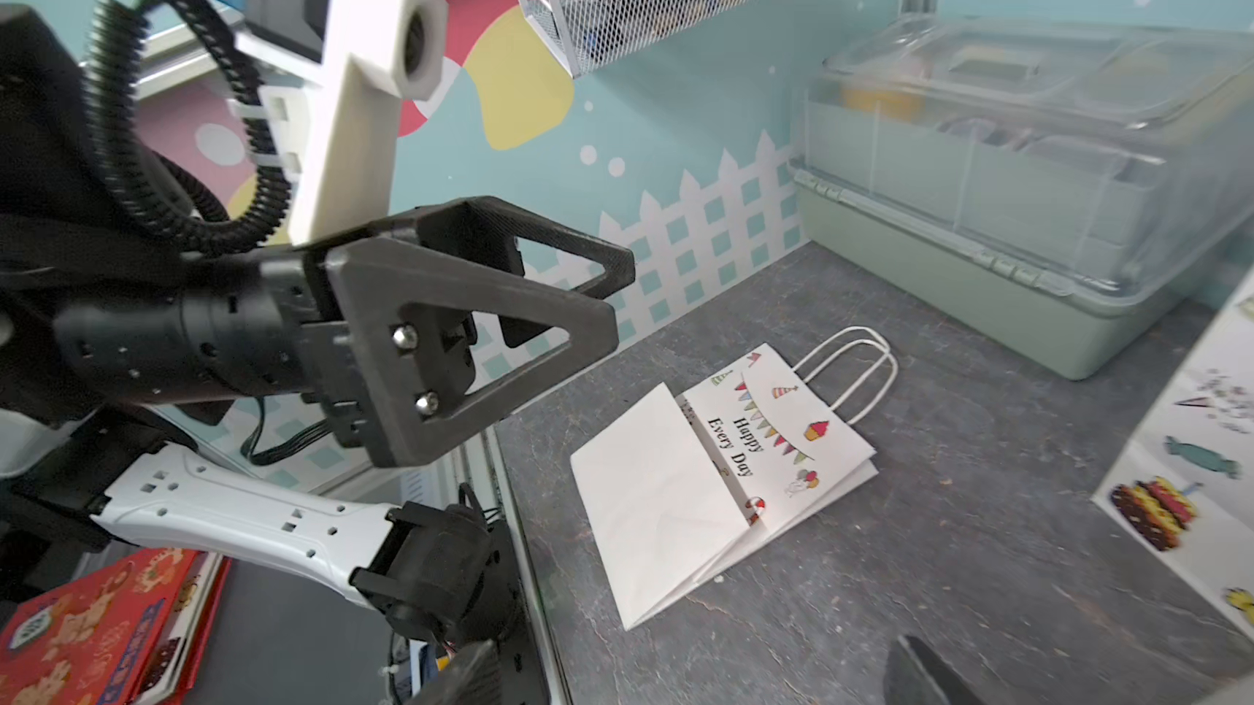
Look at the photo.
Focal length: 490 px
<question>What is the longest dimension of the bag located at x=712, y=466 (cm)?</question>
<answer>37.7 centimetres.</answer>
